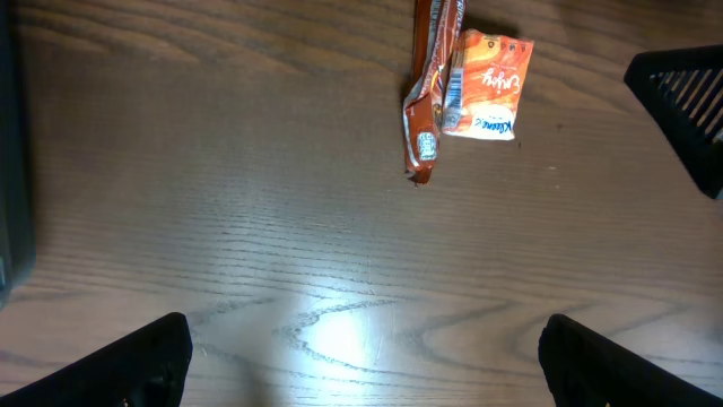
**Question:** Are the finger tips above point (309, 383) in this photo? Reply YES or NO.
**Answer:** YES.

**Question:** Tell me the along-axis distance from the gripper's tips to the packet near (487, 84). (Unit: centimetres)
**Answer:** Around 20.0 centimetres forward.

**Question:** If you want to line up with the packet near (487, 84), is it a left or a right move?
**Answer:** Right.

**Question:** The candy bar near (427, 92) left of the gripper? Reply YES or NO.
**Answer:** NO

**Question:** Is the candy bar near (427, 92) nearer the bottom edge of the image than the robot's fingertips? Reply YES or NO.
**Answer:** NO.

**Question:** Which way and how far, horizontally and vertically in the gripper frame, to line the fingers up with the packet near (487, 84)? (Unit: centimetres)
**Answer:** Move the gripper 8.7 centimetres right and 3.4 centimetres up.

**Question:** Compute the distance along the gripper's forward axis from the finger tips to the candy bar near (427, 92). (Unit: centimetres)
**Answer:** 19.2 centimetres from the fingertips.

